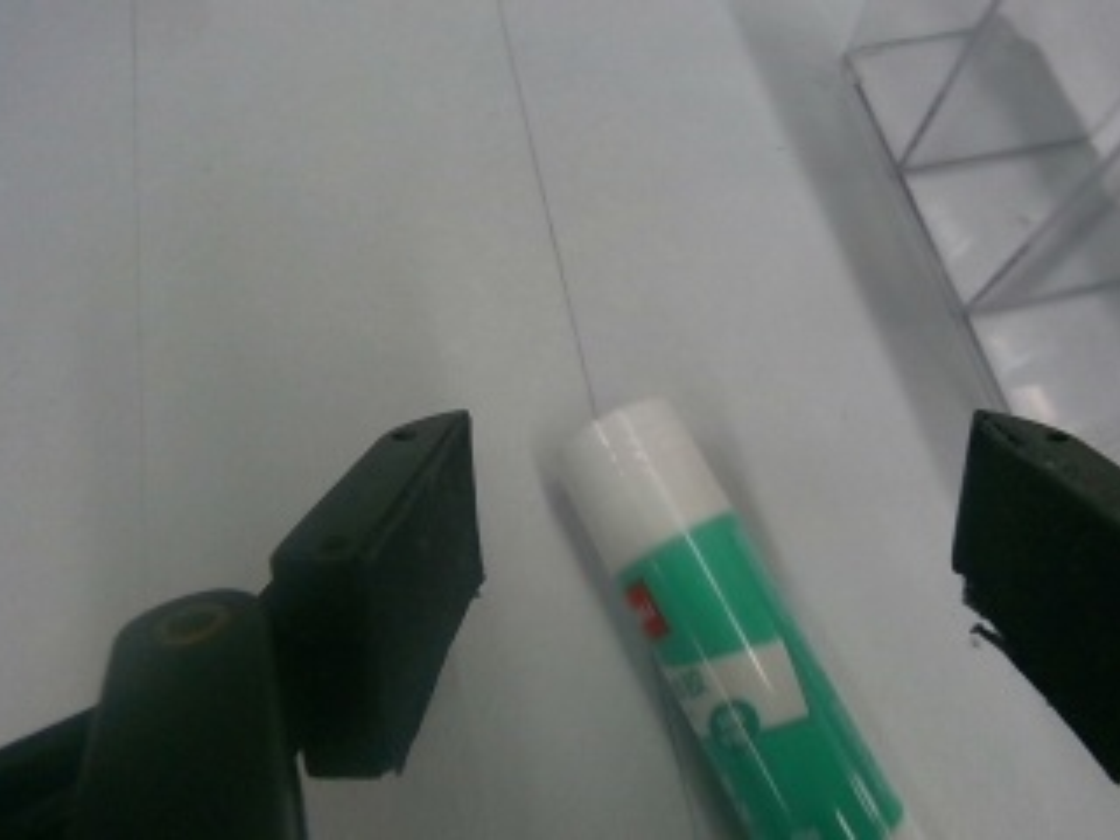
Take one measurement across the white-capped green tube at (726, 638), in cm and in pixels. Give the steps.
Real span: about 2.2 cm
Opposite edges: (667, 672), (782, 607)
Apparent span = sqrt((782 - 667)^2 + (672 - 607)^2) = 132 px
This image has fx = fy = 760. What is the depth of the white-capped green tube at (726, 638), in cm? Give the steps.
Distance = focal length * real span / apparent span = 760 * 2.2 / 132 = 12.7 cm
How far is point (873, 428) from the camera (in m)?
0.167
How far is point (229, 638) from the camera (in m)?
0.063
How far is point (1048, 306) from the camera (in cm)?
18.0
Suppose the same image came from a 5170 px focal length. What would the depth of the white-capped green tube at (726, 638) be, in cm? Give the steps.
Distance = focal length * real span / apparent span = 5170 * 2.2 / 132 = 86.2 cm
